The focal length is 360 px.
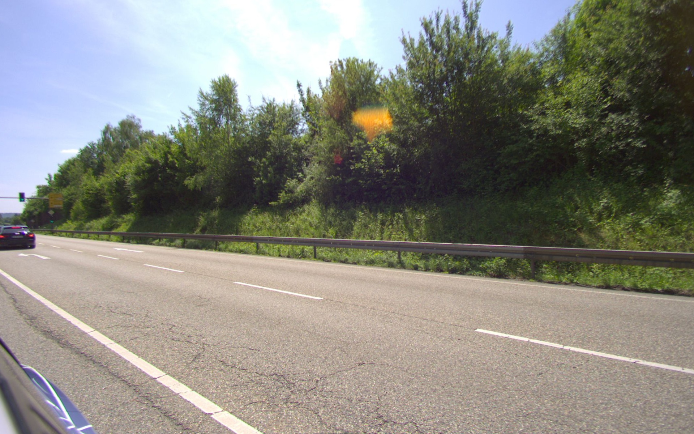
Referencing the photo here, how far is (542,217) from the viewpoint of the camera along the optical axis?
11240 millimetres

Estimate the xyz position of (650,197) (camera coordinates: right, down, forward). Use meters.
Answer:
(8.60, -0.50, 10.03)

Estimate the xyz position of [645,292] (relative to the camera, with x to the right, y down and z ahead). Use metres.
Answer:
(5.91, 1.44, 7.02)

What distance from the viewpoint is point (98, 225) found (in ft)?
142

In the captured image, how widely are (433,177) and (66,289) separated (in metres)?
12.5

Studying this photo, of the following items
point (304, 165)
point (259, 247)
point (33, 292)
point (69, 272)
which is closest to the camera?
point (33, 292)

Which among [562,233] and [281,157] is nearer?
[562,233]

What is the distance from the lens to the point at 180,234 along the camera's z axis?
22606mm

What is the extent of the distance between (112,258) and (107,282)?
24.7 feet

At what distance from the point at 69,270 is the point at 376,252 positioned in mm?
10254

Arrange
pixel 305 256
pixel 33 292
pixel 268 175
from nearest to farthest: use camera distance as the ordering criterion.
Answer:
pixel 33 292 → pixel 305 256 → pixel 268 175

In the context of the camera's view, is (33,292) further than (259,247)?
No

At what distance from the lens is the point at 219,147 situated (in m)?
26.5

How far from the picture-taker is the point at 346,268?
35.8ft

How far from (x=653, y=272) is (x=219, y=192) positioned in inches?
938

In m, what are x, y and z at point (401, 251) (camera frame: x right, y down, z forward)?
(2.15, 1.26, 12.99)

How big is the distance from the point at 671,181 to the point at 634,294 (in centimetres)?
519

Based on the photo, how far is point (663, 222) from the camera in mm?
9016

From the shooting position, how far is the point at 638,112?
10908 millimetres

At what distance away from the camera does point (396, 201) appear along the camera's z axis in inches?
623

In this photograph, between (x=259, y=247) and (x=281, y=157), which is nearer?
(x=259, y=247)

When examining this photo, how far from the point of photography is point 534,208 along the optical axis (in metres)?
11.5

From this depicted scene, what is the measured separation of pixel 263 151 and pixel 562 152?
17.6 m
